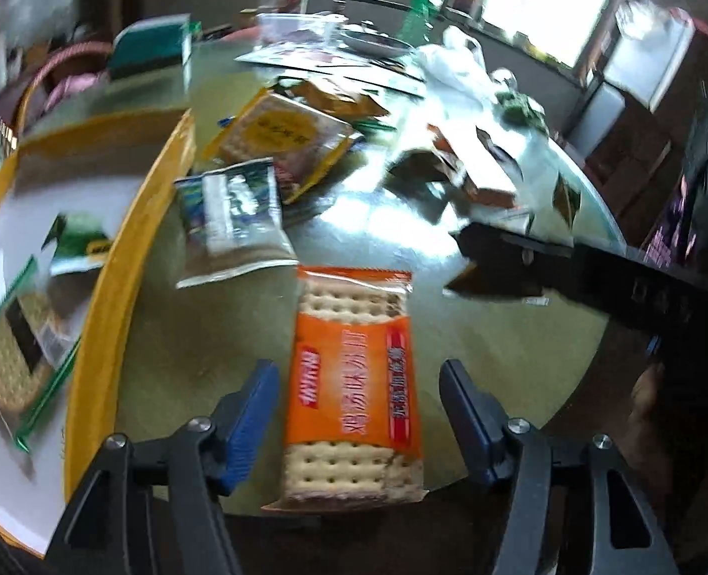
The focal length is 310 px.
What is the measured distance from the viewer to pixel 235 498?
127mm

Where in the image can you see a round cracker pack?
[16, 358]

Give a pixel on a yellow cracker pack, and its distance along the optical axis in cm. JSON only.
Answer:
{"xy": [286, 138], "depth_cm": 20.2}

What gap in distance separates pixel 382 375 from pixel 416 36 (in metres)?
0.929

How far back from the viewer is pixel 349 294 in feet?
0.458

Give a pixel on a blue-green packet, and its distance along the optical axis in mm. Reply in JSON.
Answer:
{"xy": [231, 218], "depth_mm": 167}

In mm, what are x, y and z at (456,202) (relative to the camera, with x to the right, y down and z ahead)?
(103, -86, 289)

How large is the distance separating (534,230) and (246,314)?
1.003ft

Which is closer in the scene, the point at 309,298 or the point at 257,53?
the point at 309,298

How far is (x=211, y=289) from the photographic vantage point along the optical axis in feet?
0.633

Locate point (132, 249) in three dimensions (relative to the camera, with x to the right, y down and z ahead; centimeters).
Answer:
(-11.9, -2.1, 13.3)

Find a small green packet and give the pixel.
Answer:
[81,238]

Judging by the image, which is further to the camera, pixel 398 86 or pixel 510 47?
pixel 510 47

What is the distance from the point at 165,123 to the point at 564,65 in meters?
1.921

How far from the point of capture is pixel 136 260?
13.9 centimetres

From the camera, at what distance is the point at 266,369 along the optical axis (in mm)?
108

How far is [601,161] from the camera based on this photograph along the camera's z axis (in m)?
0.788

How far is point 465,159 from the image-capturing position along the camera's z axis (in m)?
0.260

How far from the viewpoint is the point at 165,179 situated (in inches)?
6.57

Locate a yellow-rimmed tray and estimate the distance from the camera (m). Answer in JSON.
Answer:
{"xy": [111, 308], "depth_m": 0.113}

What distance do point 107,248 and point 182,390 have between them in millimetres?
98

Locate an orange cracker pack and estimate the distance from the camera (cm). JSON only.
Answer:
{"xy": [356, 318], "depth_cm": 13.3}

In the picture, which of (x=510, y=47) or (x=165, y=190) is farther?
(x=510, y=47)
